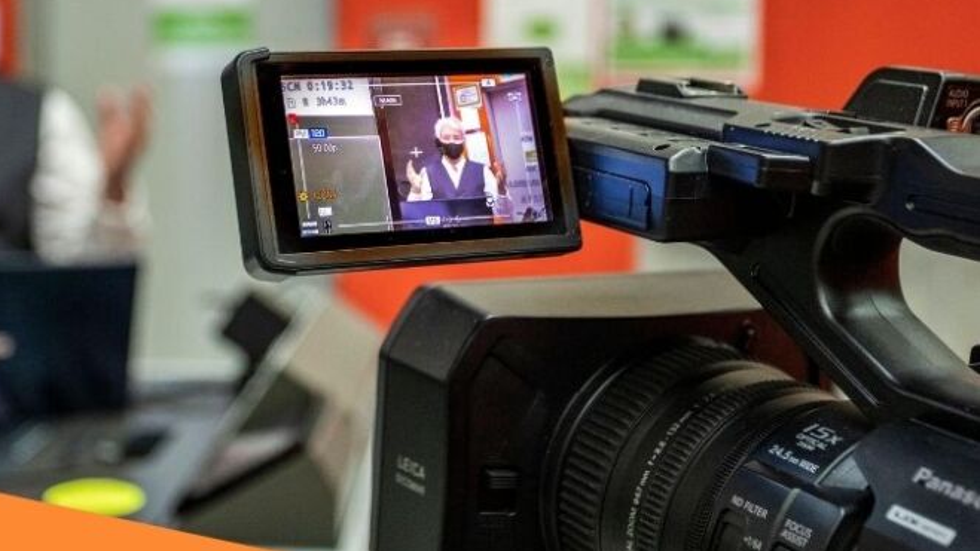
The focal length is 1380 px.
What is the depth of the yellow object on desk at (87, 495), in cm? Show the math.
Opposite edges: (46, 489), (144, 507)
Actual size ≈ 11.2 cm
Size in pixels = √((144 − 46)² + (507 − 489)²) = 100 px
Depth = focal length × actual size ÷ size in pixels = 1380 × 11.2 ÷ 100 = 154.6 cm
